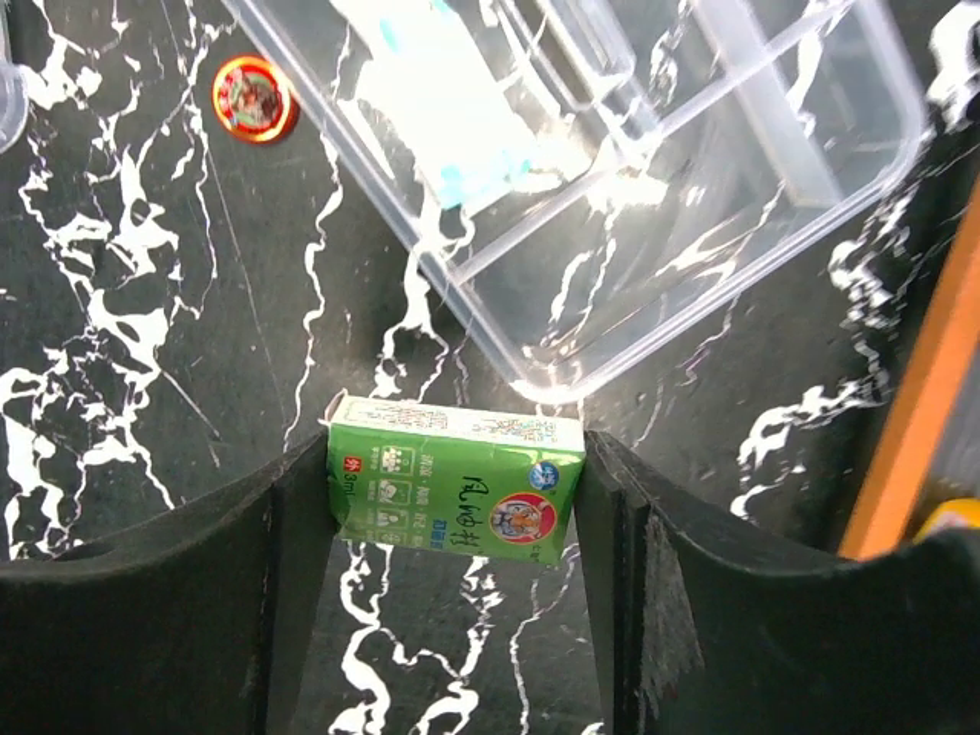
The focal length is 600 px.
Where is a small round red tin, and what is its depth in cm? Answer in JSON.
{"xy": [254, 98], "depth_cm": 18.8}
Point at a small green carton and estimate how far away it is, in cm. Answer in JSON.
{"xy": [455, 480], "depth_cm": 13.1}
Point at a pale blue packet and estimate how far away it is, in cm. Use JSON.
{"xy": [437, 107], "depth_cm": 19.2}
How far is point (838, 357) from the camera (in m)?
0.24
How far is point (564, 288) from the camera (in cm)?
22.1
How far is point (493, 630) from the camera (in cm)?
26.6
